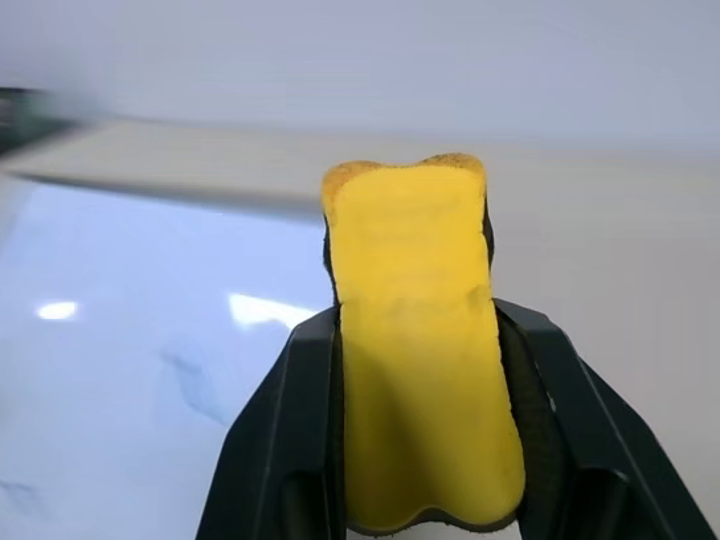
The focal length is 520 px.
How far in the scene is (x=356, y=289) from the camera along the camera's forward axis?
87 millimetres

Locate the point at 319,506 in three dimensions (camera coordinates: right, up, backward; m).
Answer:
(-0.005, -0.028, -0.062)

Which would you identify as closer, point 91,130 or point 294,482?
point 294,482

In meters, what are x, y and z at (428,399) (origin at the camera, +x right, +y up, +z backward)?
(0.010, -0.019, -0.076)

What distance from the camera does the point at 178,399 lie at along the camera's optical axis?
23.3 centimetres

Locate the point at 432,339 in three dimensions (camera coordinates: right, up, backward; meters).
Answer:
(0.011, -0.011, -0.079)

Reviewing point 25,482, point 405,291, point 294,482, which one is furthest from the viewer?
point 25,482

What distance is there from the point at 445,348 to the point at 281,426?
0.03 metres

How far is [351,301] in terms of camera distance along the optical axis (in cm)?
8.6

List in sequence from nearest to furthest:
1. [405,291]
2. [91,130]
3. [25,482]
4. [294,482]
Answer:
[294,482]
[405,291]
[25,482]
[91,130]

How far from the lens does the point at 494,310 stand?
0.09 metres

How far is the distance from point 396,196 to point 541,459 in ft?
0.16

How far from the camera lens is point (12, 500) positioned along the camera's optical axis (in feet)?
0.81

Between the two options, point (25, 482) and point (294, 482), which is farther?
point (25, 482)

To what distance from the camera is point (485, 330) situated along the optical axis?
8.1cm

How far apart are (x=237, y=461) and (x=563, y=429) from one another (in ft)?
0.13

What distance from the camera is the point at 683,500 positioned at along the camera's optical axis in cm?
6.0

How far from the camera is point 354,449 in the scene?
76 mm

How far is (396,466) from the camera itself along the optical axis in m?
0.07

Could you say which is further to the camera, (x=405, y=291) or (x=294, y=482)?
(x=405, y=291)

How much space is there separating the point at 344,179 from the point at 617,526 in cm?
6.9

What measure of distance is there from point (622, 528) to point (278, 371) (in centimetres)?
4.9

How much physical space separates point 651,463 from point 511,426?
0.062 feet
